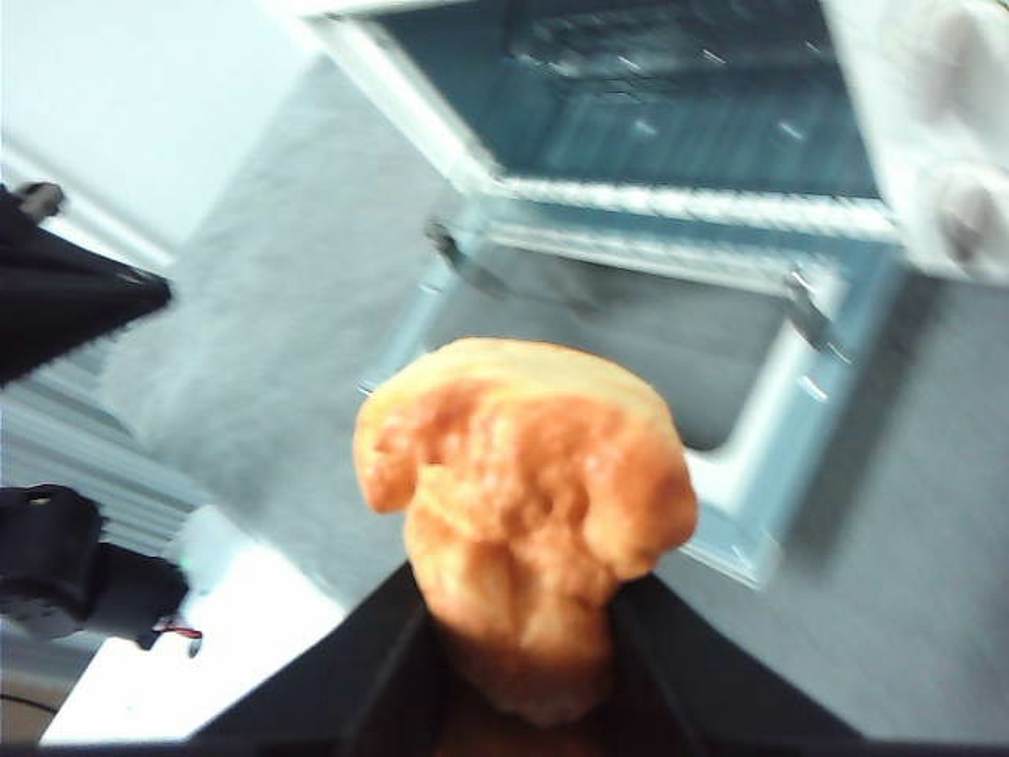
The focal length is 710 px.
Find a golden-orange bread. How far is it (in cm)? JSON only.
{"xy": [530, 488], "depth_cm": 8.4}
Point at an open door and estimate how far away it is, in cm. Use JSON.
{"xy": [743, 472], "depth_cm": 31.3}
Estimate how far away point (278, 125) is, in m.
0.873
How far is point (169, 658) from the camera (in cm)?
51.9
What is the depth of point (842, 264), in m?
0.348
